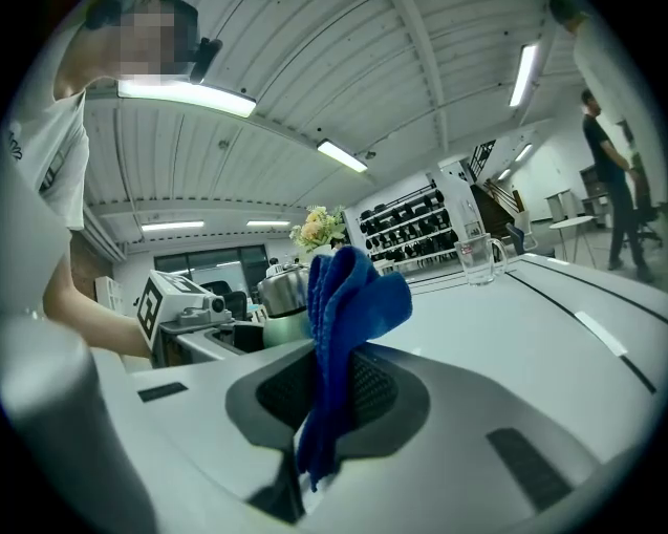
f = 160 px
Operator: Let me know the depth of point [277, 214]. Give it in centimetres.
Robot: That's 377.4 centimetres.
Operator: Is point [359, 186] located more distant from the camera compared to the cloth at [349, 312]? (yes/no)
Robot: yes
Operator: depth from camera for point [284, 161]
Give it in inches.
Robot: About 87.9 inches.
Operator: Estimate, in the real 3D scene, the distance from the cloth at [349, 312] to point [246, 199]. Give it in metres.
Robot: Around 3.653 metres.
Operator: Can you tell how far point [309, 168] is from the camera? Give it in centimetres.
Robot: About 262.4 centimetres from the camera.
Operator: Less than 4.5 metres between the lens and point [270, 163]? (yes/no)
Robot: yes
